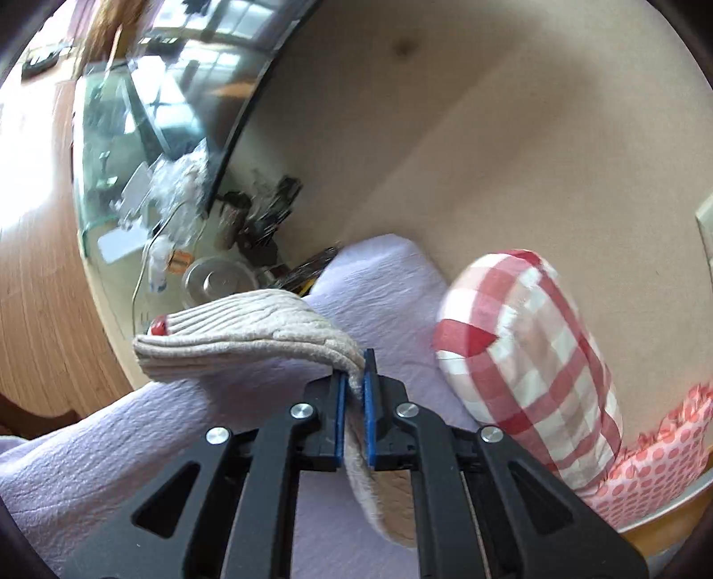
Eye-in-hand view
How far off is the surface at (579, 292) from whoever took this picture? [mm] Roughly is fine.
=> ~349 mm
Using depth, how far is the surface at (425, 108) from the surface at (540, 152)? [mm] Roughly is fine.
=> ~208 mm
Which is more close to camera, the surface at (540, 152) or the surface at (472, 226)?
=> The surface at (540, 152)
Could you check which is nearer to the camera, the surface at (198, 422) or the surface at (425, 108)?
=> The surface at (198, 422)
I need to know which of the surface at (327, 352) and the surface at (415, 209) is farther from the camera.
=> The surface at (415, 209)
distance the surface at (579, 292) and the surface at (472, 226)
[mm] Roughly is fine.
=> ~228 mm
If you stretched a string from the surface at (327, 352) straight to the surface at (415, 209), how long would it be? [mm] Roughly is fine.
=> ~429 mm
